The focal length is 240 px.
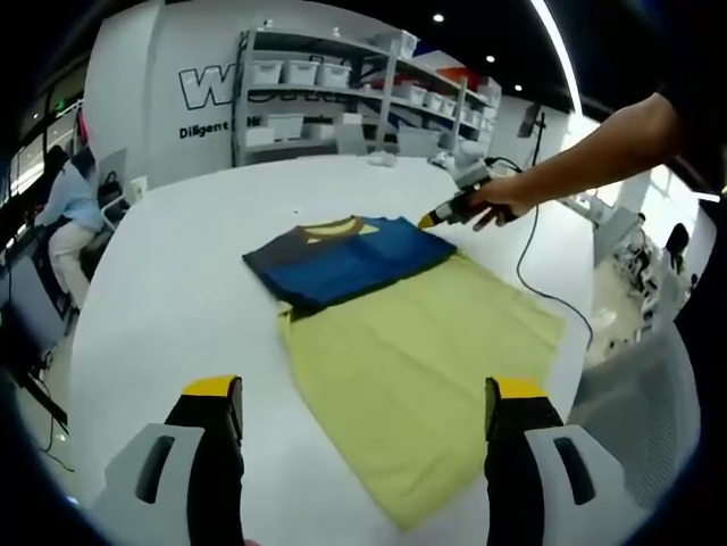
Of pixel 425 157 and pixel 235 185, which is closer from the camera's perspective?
pixel 235 185

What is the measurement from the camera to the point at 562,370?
0.736 ft

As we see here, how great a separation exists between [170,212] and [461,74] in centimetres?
509.8

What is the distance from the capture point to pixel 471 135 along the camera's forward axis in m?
3.871

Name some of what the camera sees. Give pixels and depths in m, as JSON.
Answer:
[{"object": "worktop", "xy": [182, 283], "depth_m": 0.270}, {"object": "yellow template", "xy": [420, 352], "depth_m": 0.242}]

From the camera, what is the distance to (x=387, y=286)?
0.325 meters

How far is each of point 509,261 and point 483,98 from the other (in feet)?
14.798

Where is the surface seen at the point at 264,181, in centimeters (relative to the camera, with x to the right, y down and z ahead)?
(-32.8, -28.6, 67.1)

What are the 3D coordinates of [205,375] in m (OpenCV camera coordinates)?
(-0.158, 0.100, 0.178)

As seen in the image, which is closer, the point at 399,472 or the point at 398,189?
the point at 399,472

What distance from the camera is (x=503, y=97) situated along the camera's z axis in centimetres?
390.2

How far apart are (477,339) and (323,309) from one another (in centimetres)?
18.8

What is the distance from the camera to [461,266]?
1.284 feet

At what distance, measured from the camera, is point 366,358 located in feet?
0.749

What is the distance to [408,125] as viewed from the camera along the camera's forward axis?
3247 mm

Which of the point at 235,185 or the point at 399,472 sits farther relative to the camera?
the point at 235,185

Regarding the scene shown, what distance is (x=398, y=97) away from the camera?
2486mm

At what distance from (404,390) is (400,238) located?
0.283 metres
